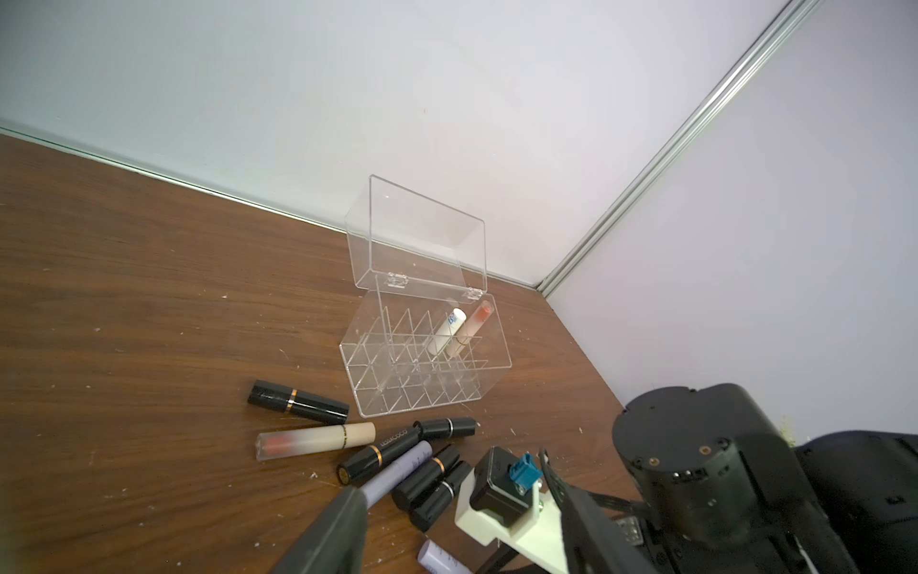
<question>How far in front of the end effector tip, along its axis, is the cream-white tube at x=448, y=333? No need to be exact.</question>
<answer>31 cm in the pointing direction.</answer>
<question>Before grasping the cream-white tube at x=448, y=333, should you move the gripper right?</question>
<answer>no</answer>
